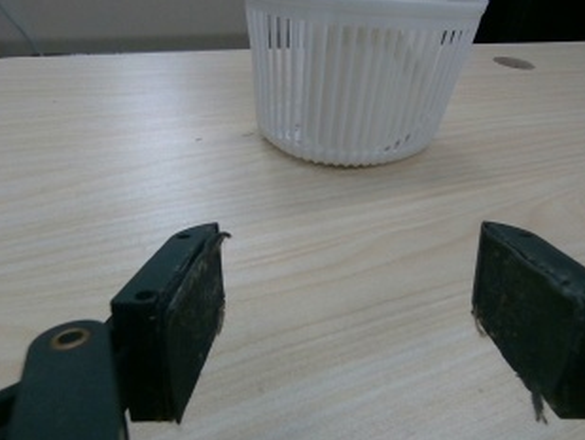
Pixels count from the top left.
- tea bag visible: Nope
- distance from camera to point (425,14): 20.1 cm
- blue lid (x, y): Not in frame
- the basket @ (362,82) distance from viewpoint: 21.7 cm
